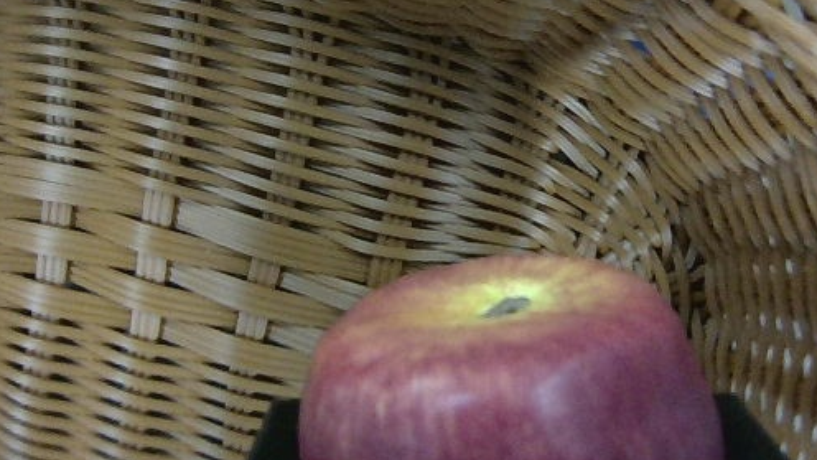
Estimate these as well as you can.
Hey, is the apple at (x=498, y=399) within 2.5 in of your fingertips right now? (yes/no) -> Yes.
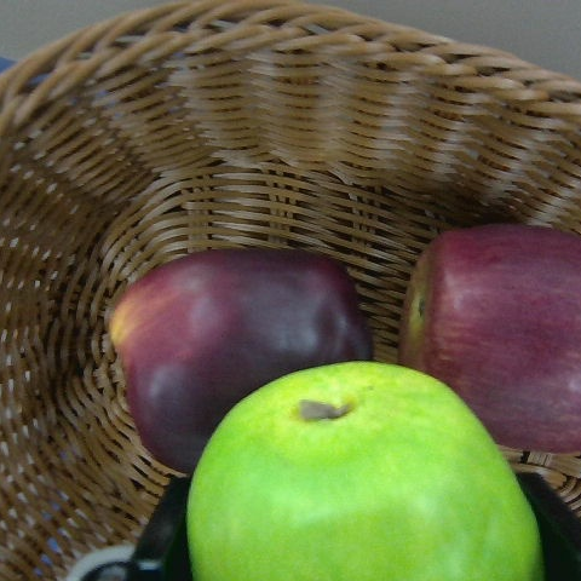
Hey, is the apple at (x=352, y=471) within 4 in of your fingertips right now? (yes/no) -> Yes.
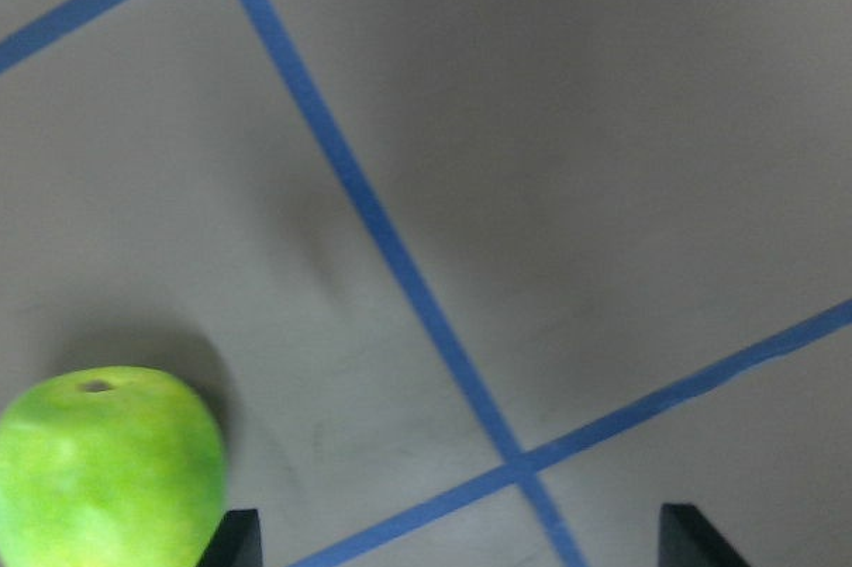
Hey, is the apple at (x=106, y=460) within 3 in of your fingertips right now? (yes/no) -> No.
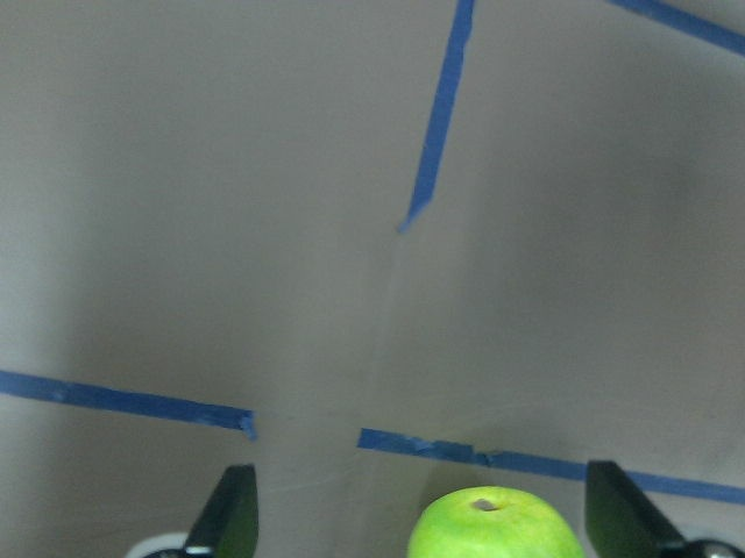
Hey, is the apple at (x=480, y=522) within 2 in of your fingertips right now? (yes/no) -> No.
